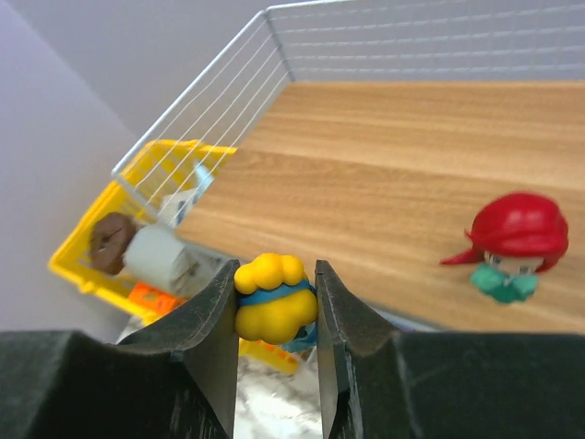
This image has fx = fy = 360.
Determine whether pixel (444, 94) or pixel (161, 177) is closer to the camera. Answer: pixel (444, 94)
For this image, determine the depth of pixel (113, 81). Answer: approx. 706 millimeters
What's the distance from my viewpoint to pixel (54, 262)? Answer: approx. 625 millimeters
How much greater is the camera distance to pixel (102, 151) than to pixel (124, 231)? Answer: approx. 148 millimeters
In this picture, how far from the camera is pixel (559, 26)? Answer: approx. 218 millimeters
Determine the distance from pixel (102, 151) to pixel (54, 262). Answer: approx. 261 millimeters
